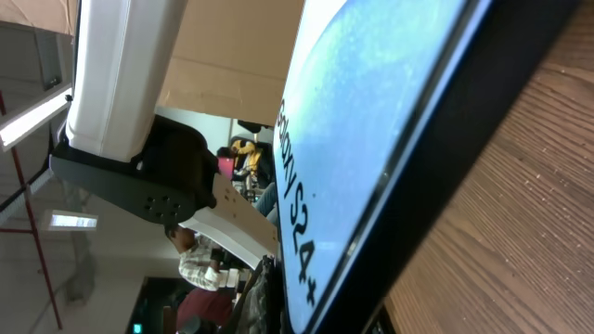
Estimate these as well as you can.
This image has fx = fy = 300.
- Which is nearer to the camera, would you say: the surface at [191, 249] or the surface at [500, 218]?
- The surface at [500, 218]
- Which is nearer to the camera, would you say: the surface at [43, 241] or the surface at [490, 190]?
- The surface at [490, 190]
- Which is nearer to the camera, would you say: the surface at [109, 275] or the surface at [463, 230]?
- The surface at [463, 230]
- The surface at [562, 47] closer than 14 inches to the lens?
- Yes
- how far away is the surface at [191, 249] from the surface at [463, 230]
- 71 inches
